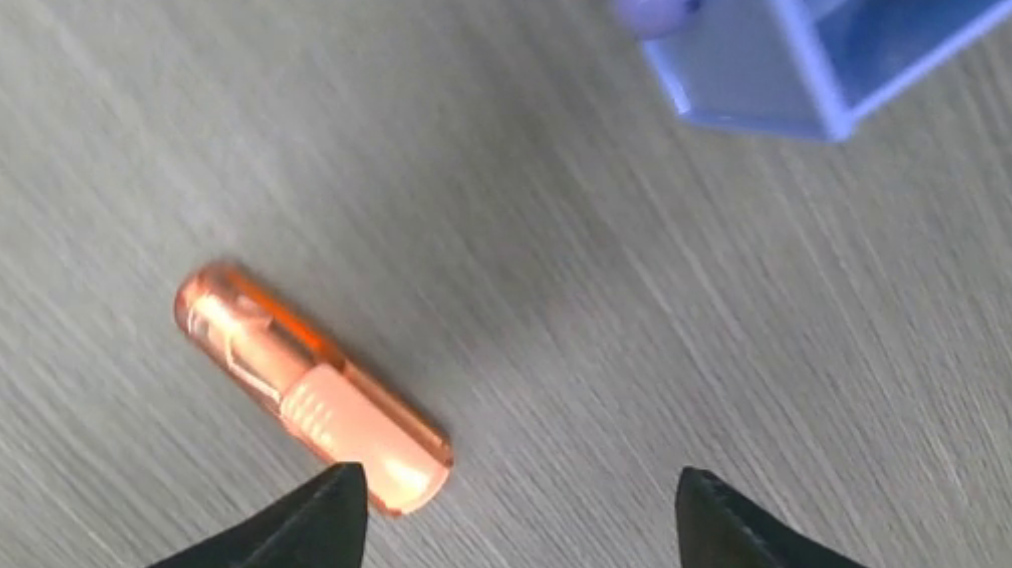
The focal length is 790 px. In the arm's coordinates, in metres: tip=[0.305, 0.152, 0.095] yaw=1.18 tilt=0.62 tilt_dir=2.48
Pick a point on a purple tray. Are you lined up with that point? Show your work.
Purple tray: at (792, 51)
Where the gripper would land, going straight down: (471, 372)
Offset right in the image ≈ 0.050 m
Offset up in the image ≈ 0.078 m
Image right, in the arm's axes = (cos(yaw), sin(yaw)) = (cos(1.18), sin(1.18)) = (0.381, 0.925)
Image up, in the arm's axes = (-sin(yaw), cos(yaw)) = (-0.925, 0.381)
Move = offset right × image right + offset up × image up = 0.050 × (0.381, 0.925) + 0.078 × (-0.925, 0.381) = (-0.053, 0.076) m
New position = tip + move = (0.305, 0.152) + (-0.053, 0.076) = (0.252, 0.228) m
Length of the move = √((-0.053)² + 0.076²) = 0.093 m
Lined up (within 0.02 m)? 0.093 ≥ 0.02, so no
